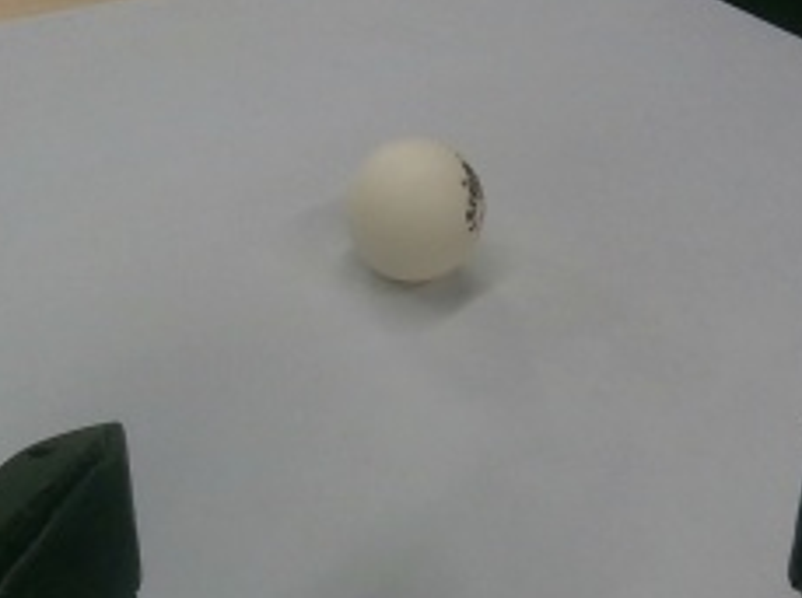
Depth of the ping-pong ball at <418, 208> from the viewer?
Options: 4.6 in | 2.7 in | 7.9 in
7.9 in
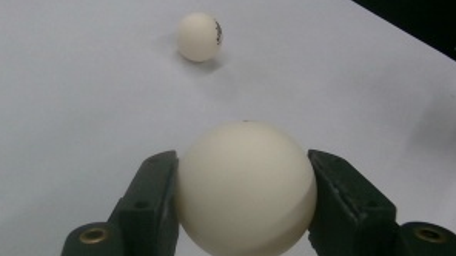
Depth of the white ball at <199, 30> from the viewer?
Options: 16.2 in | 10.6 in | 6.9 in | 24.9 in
10.6 in
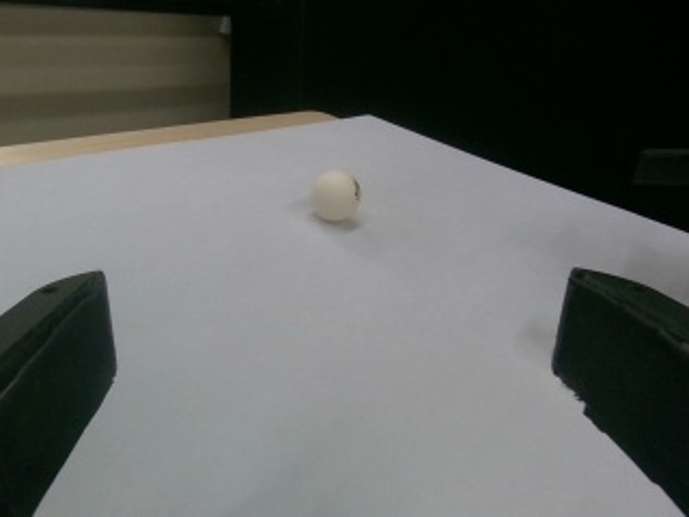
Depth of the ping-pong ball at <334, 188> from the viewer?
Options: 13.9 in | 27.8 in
13.9 in
